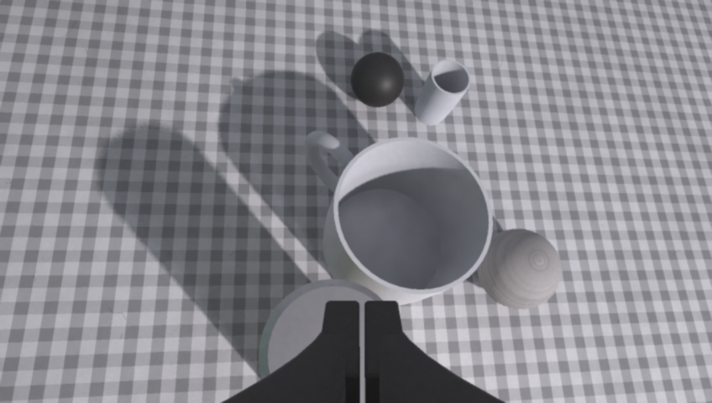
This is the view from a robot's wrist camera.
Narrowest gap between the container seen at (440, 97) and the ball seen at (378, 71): 15 mm
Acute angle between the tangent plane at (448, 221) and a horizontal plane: 87 degrees
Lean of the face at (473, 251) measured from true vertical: 0 degrees
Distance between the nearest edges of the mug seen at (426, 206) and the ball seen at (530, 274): 17 mm
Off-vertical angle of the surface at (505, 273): 41 degrees
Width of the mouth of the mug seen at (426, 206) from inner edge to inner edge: 92 mm
